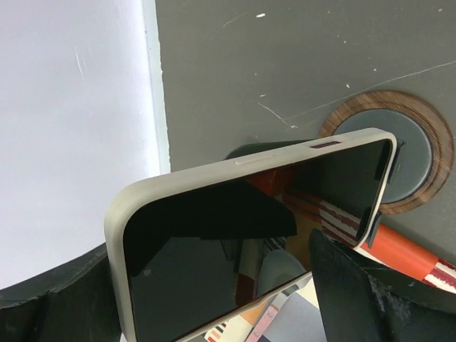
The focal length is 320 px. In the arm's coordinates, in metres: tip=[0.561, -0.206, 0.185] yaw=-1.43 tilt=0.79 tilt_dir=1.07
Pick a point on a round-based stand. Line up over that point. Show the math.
Round-based stand: at (423, 164)
Spot straight below the gripper: (346, 157)
Gap right in the image ≈ 0.053 m
Gap up in the image ≈ 0.007 m, after correcting for the viewing angle (in raw pixels, the point is below the landing spot)
Image right, in the arm's axes = (cos(yaw), sin(yaw)) = (cos(-1.43), sin(-1.43)) = (0.140, -0.990)
Image up, in the arm's axes = (-sin(yaw), cos(yaw)) = (0.990, 0.140)
Move = gap right × image right + gap up × image up = 0.053 × (0.140, -0.990) + 0.007 × (0.990, 0.140) = (0.014, -0.051) m
Goal = tip + move = (0.561, -0.206) + (0.014, -0.051) = (0.575, -0.257) m
Length of the move = √(0.014² + (-0.051)²) = 0.053 m
Already lined up (within 0.02 m)? 0.053 ≥ 0.02, so no
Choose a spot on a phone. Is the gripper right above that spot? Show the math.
Phone: at (192, 234)
Spot straight below the gripper: (346, 157)
Gap right in the image ≈ 0.015 m, after correcting for the viewing angle (in raw pixels, the point is left of the landing spot)
Gap up in the image ≈ 0.024 m, after correcting for the viewing angle (in raw pixels, the point is below the landing spot)
Image right, in the arm's axes = (cos(yaw), sin(yaw)) = (cos(-1.43), sin(-1.43)) = (0.140, -0.990)
Image up, in the arm's axes = (-sin(yaw), cos(yaw)) = (0.990, 0.140)
Move = gap right × image right + gap up × image up = 0.015 × (0.140, -0.990) + 0.024 × (0.990, 0.140) = (0.026, -0.011) m
Goal = tip + move = (0.561, -0.206) + (0.026, -0.011) = (0.587, -0.217) m
Length of the move = √(0.026² + (-0.011)²) = 0.028 m
Lined up (within 0.02 m)? 0.028 ≥ 0.02, so no
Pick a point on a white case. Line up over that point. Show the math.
White case: at (160, 187)
Spot straight below the gripper: (346, 157)
Gap right in the image ≈ 0.011 m, after correcting for the viewing angle (in raw pixels, the point is left of the landing spot)
Gap up in the image ≈ 0.043 m, after correcting for the viewing angle (in raw pixels, the point is below the landing spot)
Image right, in the arm's axes = (cos(yaw), sin(yaw)) = (cos(-1.43), sin(-1.43)) = (0.140, -0.990)
Image up, in the arm's axes = (-sin(yaw), cos(yaw)) = (0.990, 0.140)
Move = gap right × image right + gap up × image up = 0.011 × (0.140, -0.990) + 0.043 × (0.990, 0.140) = (0.044, -0.005) m
Goal = tip + move = (0.561, -0.206) + (0.044, -0.005) = (0.605, -0.211) m
Length of the move = √(0.044² + (-0.005)²) = 0.044 m
Already lined up (within 0.02 m)? 0.044 ≥ 0.02, so no
